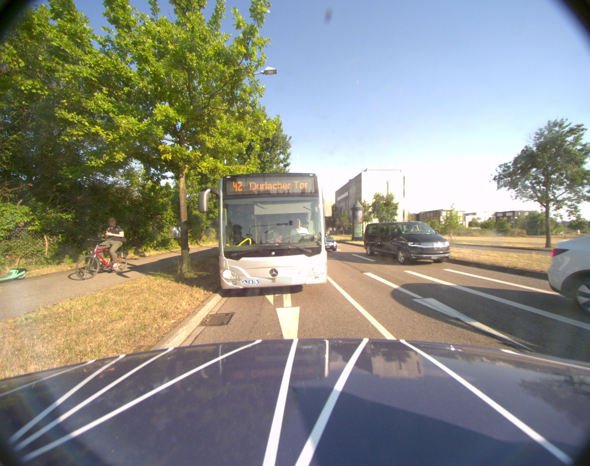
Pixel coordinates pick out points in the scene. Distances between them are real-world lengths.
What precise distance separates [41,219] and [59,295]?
145 inches

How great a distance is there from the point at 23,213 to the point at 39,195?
0.99 meters

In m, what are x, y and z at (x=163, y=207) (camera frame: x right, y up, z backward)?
(-7.84, 1.64, -12.23)

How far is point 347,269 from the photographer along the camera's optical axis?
8.92 m

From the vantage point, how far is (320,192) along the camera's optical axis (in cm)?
465

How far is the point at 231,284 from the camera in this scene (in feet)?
15.3

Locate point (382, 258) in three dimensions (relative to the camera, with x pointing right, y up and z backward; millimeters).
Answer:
(4992, -1330, -11931)

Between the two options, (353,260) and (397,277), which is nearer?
(397,277)

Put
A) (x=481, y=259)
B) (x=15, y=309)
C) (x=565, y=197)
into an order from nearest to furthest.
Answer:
1. (x=15, y=309)
2. (x=481, y=259)
3. (x=565, y=197)

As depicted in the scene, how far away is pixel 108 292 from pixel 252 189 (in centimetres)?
467

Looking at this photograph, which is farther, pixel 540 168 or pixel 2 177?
pixel 540 168

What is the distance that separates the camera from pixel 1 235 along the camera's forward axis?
6.03 meters

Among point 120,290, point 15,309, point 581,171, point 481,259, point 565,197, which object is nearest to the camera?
point 15,309

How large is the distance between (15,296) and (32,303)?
1010 millimetres

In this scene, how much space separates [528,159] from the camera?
696 inches

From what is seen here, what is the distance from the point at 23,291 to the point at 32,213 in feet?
10.2

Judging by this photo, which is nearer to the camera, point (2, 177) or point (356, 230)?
point (2, 177)

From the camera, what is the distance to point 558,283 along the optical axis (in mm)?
3720

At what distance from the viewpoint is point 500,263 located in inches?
335

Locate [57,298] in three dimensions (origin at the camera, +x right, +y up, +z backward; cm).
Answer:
(-566, -149, -491)

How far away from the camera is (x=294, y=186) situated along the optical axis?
15.5ft

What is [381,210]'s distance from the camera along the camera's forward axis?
45.2m

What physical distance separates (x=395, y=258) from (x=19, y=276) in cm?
1288
